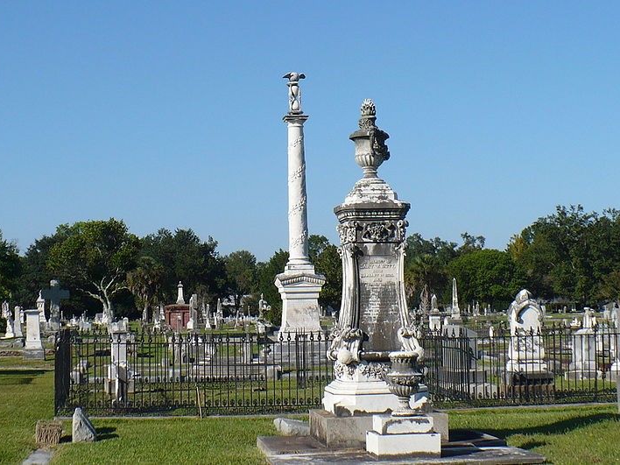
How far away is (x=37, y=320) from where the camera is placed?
3506cm

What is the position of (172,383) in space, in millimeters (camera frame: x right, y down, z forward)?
(-2866, 3168, 19336)

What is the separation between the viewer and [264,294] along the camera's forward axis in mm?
72136

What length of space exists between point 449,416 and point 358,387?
4.33m

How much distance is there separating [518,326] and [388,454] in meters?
12.1

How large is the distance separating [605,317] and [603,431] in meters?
51.9

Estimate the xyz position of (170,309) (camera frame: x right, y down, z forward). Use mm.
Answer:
(-8920, 4921, 59057)

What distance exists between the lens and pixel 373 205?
1272 cm

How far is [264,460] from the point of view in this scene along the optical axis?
11.7 metres

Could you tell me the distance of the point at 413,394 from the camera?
11699 mm

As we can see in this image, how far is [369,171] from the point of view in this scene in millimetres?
13255

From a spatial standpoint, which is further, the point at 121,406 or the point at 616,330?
the point at 616,330

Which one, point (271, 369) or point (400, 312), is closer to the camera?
point (400, 312)

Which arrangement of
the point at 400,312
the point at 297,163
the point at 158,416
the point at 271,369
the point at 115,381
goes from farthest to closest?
the point at 297,163 > the point at 271,369 > the point at 115,381 > the point at 158,416 > the point at 400,312

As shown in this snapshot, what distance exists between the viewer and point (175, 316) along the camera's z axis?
58806mm

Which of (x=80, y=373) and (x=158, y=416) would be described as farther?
(x=80, y=373)

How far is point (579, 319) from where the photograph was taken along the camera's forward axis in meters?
57.7

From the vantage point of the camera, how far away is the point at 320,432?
1236 cm

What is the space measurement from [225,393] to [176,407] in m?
3.23

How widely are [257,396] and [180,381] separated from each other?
168 centimetres

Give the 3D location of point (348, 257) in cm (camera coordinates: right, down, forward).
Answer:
(53, 35, 1276)

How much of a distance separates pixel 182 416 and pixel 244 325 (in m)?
44.0

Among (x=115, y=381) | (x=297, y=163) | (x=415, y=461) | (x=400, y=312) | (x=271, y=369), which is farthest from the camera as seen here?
(x=297, y=163)
